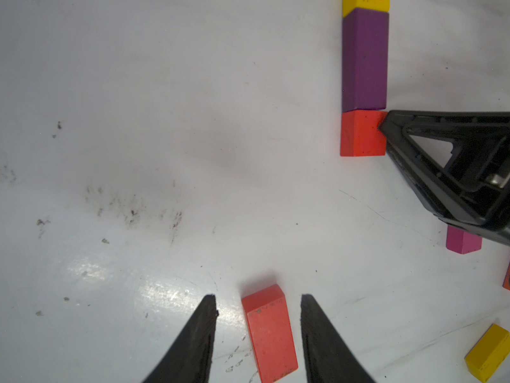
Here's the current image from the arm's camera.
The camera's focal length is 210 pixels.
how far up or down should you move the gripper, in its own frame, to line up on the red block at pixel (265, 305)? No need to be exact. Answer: down: 4 centimetres
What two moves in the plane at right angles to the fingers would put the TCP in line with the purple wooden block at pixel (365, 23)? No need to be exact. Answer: right: 7 centimetres; up: 11 centimetres
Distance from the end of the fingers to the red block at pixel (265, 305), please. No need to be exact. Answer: roughly 6 centimetres
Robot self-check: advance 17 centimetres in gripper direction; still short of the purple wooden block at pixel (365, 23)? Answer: nope
